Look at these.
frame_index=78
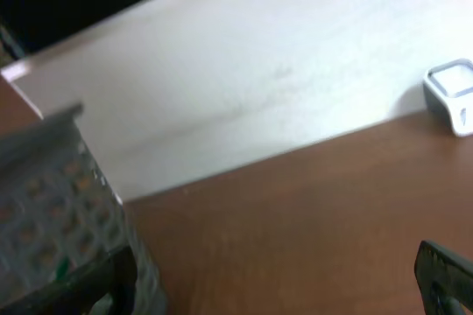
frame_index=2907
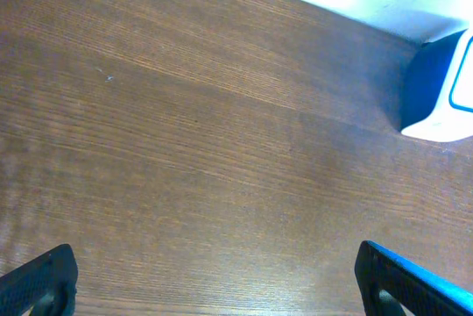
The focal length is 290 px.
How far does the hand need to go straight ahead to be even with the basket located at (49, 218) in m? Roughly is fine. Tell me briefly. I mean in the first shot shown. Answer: Approximately 0.13 meters.
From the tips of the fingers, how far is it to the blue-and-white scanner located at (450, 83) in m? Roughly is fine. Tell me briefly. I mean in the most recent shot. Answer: Approximately 0.38 meters.
